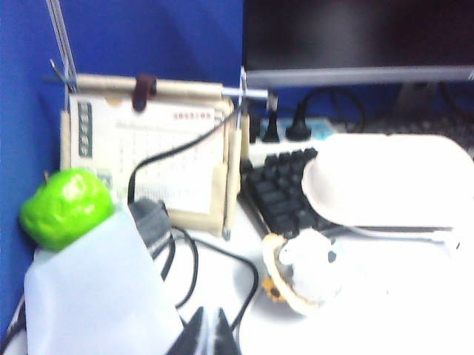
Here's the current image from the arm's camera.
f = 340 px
Q: Checking alignment with the green apple at (x=72, y=201): does the arm go left or right?
A: Left
Q: How far forward, along the gripper's axis, is the keyboard at (x=272, y=194) from the tips of the jaws? Roughly is fine. Write numbers in words.
A: Twenty-six centimetres
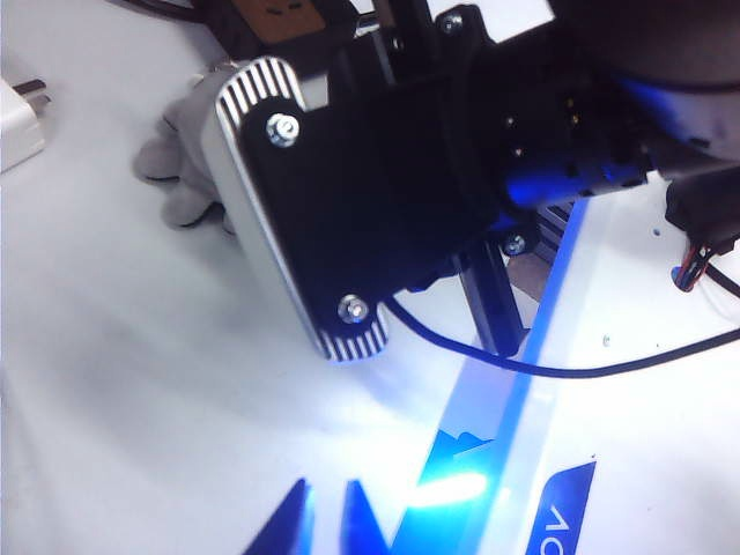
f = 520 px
Q: Checking alignment with the white plug-in charger block at (x=21, y=138): does the arm go left or right?
A: Left
Q: How far forward, along the gripper's axis, is the white plug-in charger block at (x=21, y=138) from the tips of the jaws? Roughly is fine. Write numbers in words.
A: Sixteen centimetres
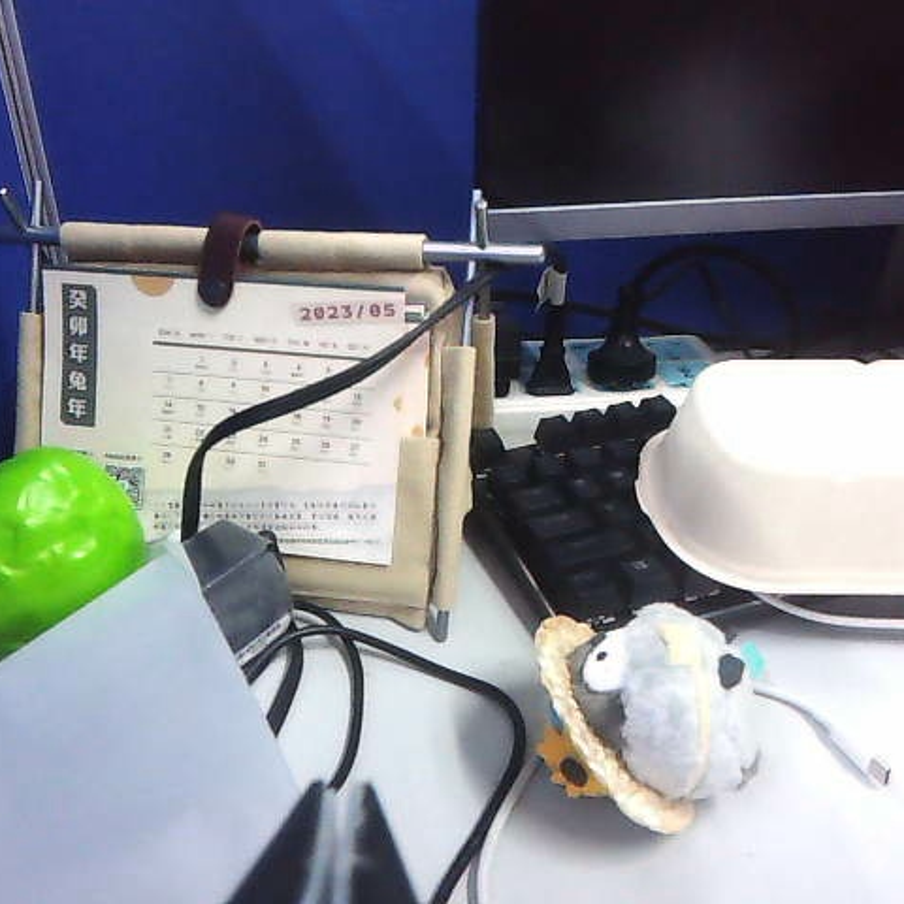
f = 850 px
Q: Checking alignment with the desk calendar at (x=147, y=366): does the arm go left or right?
A: Left
Q: How far forward, along the gripper's axis, is the keyboard at (x=556, y=522) from the tips of the jaws? Roughly is fine. Write numbers in words.
A: Twenty-four centimetres
